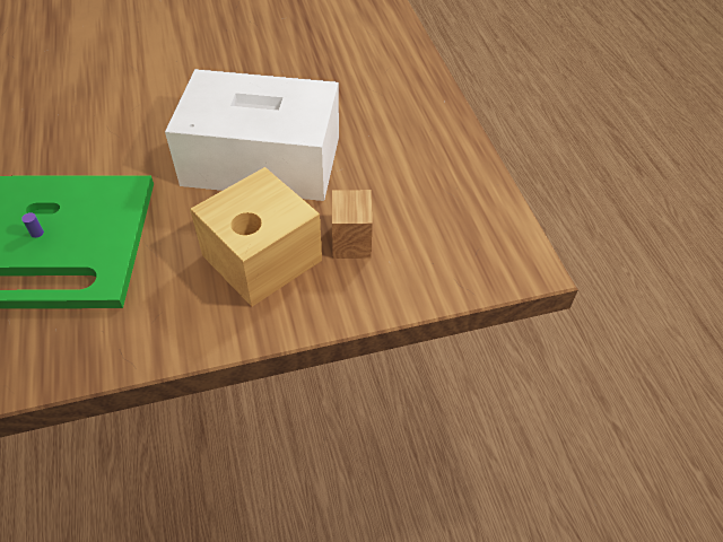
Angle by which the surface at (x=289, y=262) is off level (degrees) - 90°
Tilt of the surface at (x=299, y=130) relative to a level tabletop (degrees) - 0°
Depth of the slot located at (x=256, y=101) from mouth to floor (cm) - 1 cm
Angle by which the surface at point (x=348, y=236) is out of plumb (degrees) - 0°
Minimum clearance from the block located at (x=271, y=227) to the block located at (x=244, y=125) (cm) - 2 cm
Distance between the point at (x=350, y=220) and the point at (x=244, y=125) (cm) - 13 cm
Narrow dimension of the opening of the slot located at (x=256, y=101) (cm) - 2 cm
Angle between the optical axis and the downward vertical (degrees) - 39°
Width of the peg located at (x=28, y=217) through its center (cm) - 1 cm
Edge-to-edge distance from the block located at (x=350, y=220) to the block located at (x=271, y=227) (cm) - 1 cm
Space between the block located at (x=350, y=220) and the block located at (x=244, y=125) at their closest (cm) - 3 cm
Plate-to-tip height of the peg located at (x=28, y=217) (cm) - 2 cm
